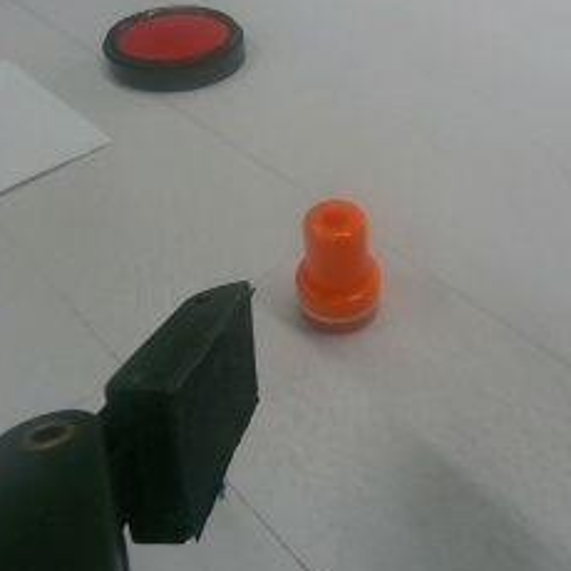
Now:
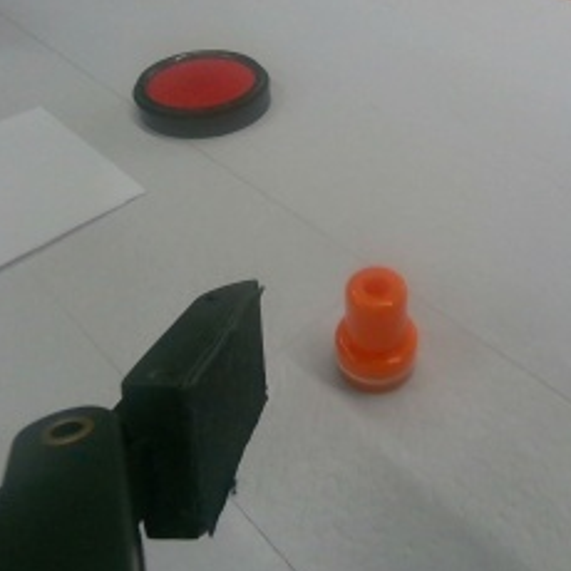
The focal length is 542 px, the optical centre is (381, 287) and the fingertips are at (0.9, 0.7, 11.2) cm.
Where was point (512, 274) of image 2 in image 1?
[483, 224]
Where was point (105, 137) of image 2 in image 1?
[72, 89]
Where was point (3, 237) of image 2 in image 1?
out of view
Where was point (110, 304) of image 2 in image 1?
[71, 247]
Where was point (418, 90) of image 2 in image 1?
[397, 49]
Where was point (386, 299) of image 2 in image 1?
[344, 230]
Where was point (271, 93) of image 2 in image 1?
[246, 49]
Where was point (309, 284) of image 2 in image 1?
[274, 230]
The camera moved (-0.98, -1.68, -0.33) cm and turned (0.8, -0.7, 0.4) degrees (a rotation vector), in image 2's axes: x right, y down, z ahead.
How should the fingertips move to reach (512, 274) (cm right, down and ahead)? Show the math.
Match in image 1: (483, 224)
Lens distortion: small
With the camera's turn undone = (483, 224) rotated by (-0.8, 0.7, -0.4) degrees = (489, 231)
Disparity in y = 231 - 274 = -43 px
Pixels from centre = 231 - 287 = -56 px
Depth = (focal length × move down - pixels from centre × move ahead) / disparity = (542 × (-1.68) - (-56) × (-0.33)) / (-43) = (-910.56 - 18.48) / (-43) = -929.04 / (-43) = 21.6 cm
Right of the camera = (x - centre x) × depth / focal length = (512 - 381) × 21.6 / 542 = 5.2 cm
Down from the camera = (y - centre y) × depth / focal length = (274 - 287) × 21.6 / 542 = -0.5 cm
Offset = (right, down, depth) - fingertips = (5.2, -0.5, 21.6) - (0.9, 0.7, 11.2) = (4.3, -1.2, 10.4) cm
Is that point where the fingertips would close? no
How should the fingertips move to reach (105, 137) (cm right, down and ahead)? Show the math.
Match in image 1: (72, 89)
Lens distortion: small
With the camera's turn undone = (72, 89) rotated by (-0.8, 0.7, -0.4) degrees = (81, 101)
Disparity in y = 101 - 137 = -36 px
Pixels from centre = 101 - 287 = -186 px
Depth = (focal length × move down - pixels from centre × move ahead) / disparity = (542 × (-1.68) - (-186) × (-0.33)) / (-36) = (-910.56 - 61.38) / (-36) = -971.94 / (-36) = 27.0 cm
Right of the camera ≈ -13.9 cm
Down from the camera ≈ -7.5 cm
Offset = (right, down, depth) - fingertips = (-13.9, -7.5, 27.0) - (0.9, 0.7, 11.2) = (-14.8, -8.2, 15.8) cm
Is that point where the fingertips would close? no
